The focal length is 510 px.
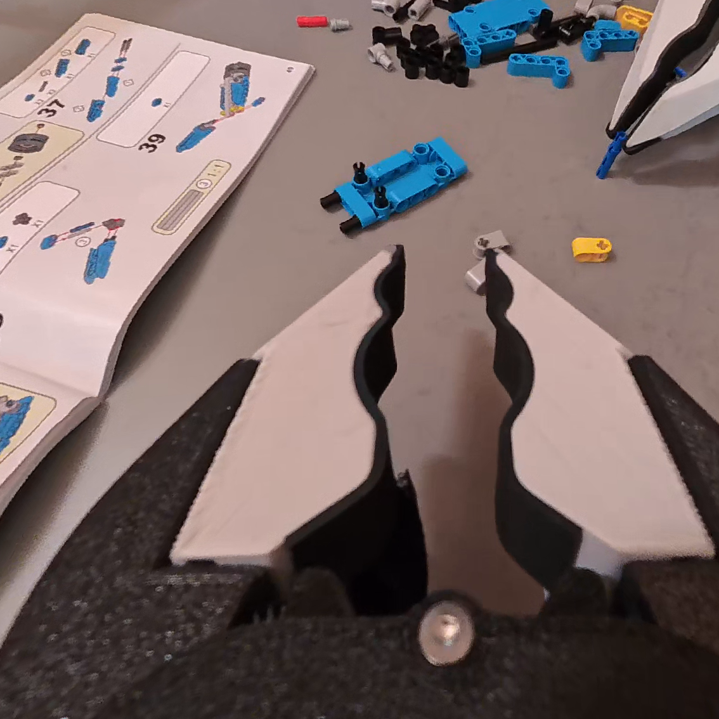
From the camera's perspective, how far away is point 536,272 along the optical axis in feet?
0.66

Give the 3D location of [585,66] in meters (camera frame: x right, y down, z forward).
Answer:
(0.124, -0.161, 0.244)

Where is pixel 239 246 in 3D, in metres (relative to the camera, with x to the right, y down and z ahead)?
(-0.046, -0.049, 0.220)

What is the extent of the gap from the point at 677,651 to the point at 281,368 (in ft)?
0.23

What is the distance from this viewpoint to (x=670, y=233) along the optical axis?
0.20 m

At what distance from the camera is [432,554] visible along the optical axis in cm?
16.7

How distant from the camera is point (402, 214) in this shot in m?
0.22

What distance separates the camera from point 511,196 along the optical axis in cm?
21.6

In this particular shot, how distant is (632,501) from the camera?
6.6cm

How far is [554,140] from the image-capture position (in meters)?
0.23

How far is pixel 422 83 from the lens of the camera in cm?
24.8

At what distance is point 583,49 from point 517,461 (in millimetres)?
272

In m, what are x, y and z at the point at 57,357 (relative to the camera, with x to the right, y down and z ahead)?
(-0.100, -0.003, 0.201)

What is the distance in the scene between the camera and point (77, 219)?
21.8 cm
